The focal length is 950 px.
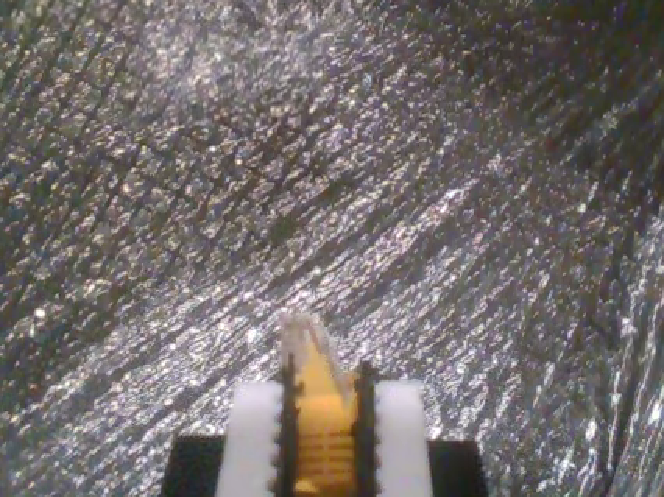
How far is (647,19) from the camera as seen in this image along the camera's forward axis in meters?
0.32

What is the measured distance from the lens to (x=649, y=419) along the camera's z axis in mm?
341

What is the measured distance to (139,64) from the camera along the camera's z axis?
0.29 m

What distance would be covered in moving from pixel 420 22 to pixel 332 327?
0.342ft

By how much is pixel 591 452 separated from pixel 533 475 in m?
0.02

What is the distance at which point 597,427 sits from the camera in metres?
0.34

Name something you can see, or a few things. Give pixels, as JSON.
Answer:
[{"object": "yellow-orange cable", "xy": [320, 443]}]

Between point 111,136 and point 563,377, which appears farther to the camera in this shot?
point 563,377

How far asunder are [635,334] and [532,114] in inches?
3.39

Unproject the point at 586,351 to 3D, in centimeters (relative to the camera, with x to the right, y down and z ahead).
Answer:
(8.9, 3.6, 33.3)

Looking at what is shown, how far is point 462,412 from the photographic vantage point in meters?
0.33

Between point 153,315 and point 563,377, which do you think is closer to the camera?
point 153,315

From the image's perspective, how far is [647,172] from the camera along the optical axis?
32.8 cm

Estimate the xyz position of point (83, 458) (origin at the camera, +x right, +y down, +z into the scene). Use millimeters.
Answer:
(-80, 67, 310)

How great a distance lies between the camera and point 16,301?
0.976 feet

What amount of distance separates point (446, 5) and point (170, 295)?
0.13 m

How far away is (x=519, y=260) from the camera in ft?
1.06
